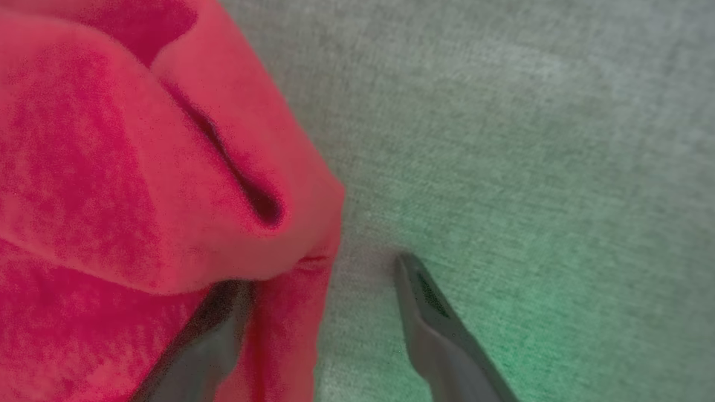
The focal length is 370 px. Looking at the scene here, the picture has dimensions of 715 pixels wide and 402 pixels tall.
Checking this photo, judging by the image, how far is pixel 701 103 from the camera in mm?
87

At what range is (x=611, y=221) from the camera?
0.307 ft

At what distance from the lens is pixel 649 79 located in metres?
0.087

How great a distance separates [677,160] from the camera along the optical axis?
9.0cm

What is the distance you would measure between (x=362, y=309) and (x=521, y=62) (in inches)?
2.89

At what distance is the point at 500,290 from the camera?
0.325 ft

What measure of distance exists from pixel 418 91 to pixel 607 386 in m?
0.092

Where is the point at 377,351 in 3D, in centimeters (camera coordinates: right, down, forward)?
(0.5, 4.3, 10.6)

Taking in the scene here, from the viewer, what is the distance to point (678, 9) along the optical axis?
83 mm

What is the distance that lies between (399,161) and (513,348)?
5.8 cm

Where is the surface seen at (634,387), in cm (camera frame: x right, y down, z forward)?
(7.2, 4.9, 10.1)

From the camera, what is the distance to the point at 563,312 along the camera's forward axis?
0.324 ft

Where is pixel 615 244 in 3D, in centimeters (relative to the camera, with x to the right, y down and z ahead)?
(6.2, 1.1, 9.4)

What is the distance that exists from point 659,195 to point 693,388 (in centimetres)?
5.3

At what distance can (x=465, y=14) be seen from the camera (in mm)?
87

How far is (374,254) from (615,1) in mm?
79

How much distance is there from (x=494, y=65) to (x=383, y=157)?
3.3 centimetres

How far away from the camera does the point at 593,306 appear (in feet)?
0.321
